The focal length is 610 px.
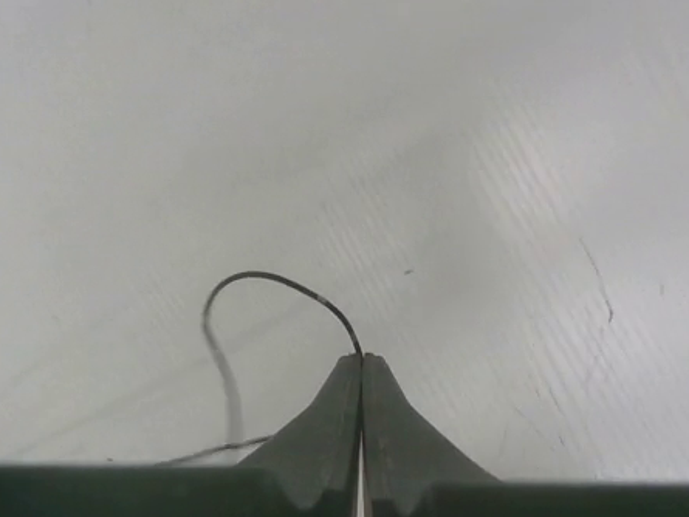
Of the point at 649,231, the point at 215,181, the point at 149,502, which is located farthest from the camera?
the point at 215,181

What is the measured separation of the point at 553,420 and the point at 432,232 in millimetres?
128

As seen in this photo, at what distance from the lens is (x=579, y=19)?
0.321m

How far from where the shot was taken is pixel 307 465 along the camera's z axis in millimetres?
79

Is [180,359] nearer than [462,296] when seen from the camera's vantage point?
No

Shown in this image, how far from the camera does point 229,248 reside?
1.171ft

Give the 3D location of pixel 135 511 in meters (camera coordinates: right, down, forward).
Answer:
(-0.012, 0.014, 0.033)

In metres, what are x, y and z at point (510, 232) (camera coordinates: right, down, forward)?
(0.090, -0.015, 0.327)

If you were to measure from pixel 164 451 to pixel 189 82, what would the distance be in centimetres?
22.5

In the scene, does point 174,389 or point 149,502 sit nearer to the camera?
point 149,502

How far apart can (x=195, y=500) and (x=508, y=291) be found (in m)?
0.312

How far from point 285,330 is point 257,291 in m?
0.028

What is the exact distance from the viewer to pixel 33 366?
1.282 ft

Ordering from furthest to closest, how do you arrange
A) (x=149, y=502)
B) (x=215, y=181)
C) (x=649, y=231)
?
1. (x=215, y=181)
2. (x=649, y=231)
3. (x=149, y=502)

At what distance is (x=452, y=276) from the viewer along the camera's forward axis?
333 mm

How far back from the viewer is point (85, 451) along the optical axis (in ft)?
1.282

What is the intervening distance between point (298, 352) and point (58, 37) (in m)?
0.234

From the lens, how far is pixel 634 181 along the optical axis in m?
0.322

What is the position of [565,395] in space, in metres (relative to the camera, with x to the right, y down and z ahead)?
(0.125, 0.077, 0.333)

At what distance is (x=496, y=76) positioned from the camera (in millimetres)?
328

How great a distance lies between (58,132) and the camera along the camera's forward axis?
0.375m

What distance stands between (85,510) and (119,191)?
36.1 cm

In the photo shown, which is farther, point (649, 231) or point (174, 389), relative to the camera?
point (174, 389)
